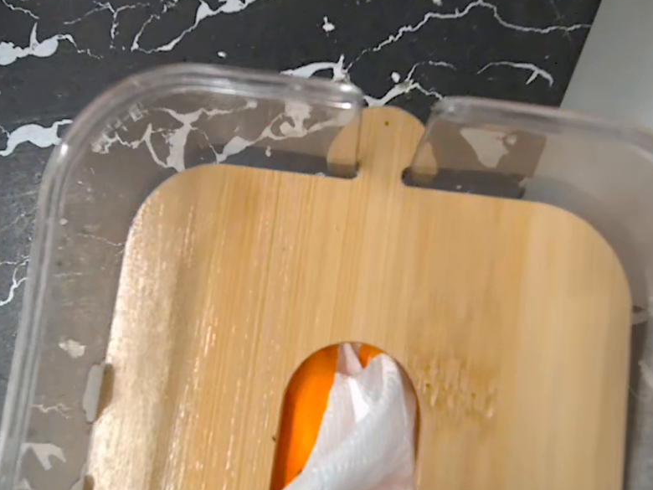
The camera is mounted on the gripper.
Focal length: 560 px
[request] Estimate depth: the slotted bamboo lid at [233, 300].
1: 0.021 metres
2: 0.037 metres
3: 0.068 metres
4: 0.122 metres
[reply] 4
[request] Find the distance between pixel [187, 389] and the slotted bamboo lid at [233, 300].
[reply] 0.020 metres.
[request] Tell me the distance between the camera and pixel [187, 389].
1: 0.118 metres
2: 0.246 metres
[reply] 1
